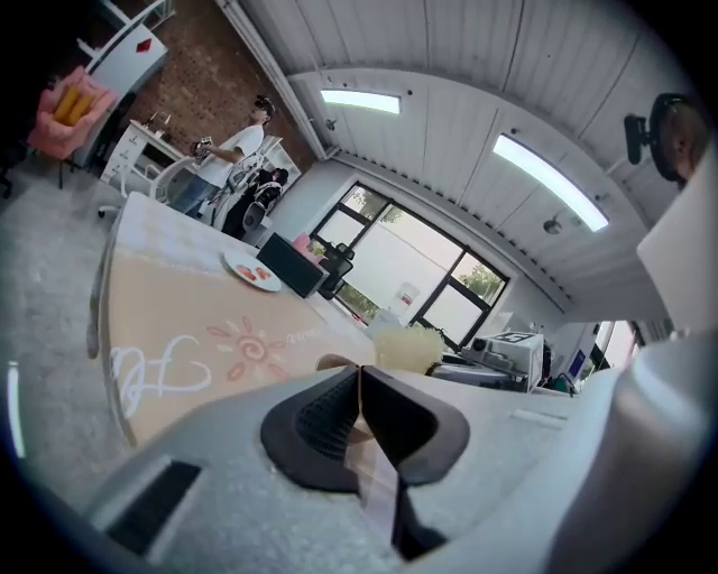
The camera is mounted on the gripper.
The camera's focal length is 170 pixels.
Question: Order pixel (347, 127) and pixel (496, 211) by distance to the camera: which is closest?
Answer: Pixel (496, 211)

Question: How far from the camera would you say pixel (339, 145) is? (in m)
Answer: 3.08 m

Question: depth of pixel (342, 266)
(in m)
Answer: 2.77 m

Question: Depth estimate for pixel (365, 261), please. (in m)
Answer: 3.09 m

Question: Find the real distance, not the image one, between pixel (295, 210) and pixel (347, 127). (in m)
Answer: 1.93 m

